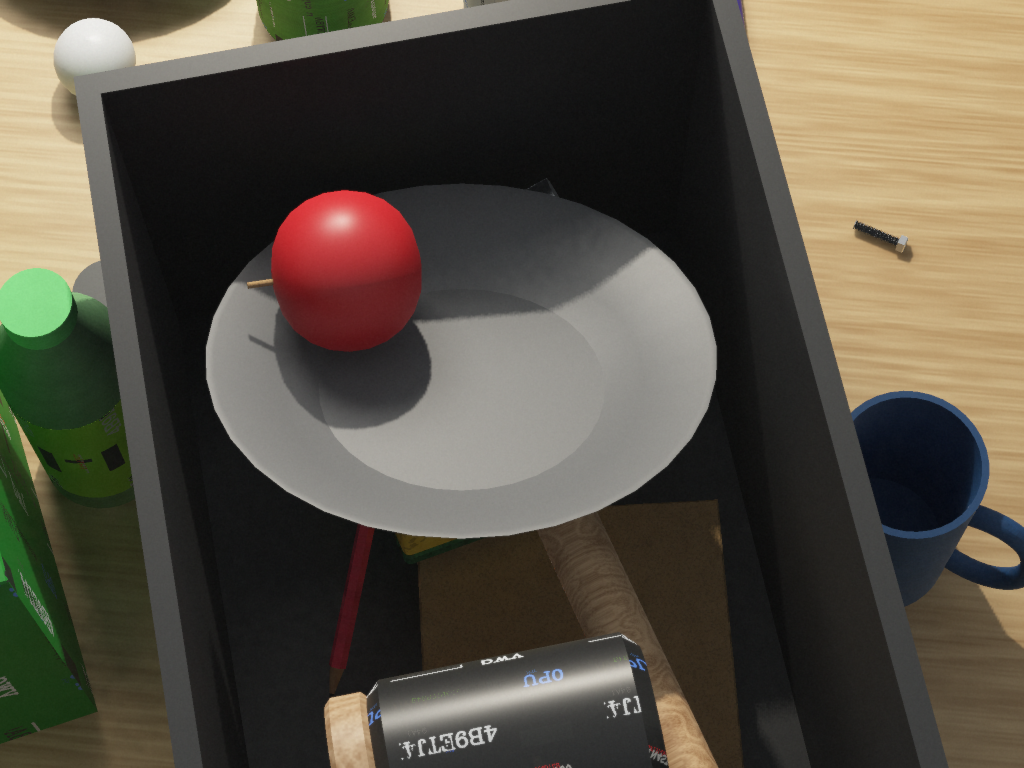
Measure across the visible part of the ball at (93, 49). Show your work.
Actual span ≈ 3.8 cm
Opposite edges: (55, 68), (125, 34)
Apparent span = √((125 − 55)² + (68 − 34)²) = 78 px
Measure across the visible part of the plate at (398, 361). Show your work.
Actual span ≈ 19.7 cm
Opposite edges: (206, 361), (715, 361)
Apparent span = 715 − 206 = 509 px
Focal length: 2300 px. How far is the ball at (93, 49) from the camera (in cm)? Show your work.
Depth = focal length × actual span / apparent span = 2300 × 3.8 / 78 = 112.1 cm
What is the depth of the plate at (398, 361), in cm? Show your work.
Depth = focal length × actual span / apparent span = 2300 × 19.7 / 509 = 89.0 cm
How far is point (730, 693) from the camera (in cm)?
95.8
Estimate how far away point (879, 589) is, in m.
0.812
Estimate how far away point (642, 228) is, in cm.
109.9
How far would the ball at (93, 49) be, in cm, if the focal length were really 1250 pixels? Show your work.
Depth = focal length × actual span / apparent span = 1250 × 3.8 / 78 = 60.9 cm
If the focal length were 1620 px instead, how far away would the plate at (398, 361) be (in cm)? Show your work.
Depth = focal length × actual span / apparent span = 1620 × 19.7 / 509 = 62.7 cm
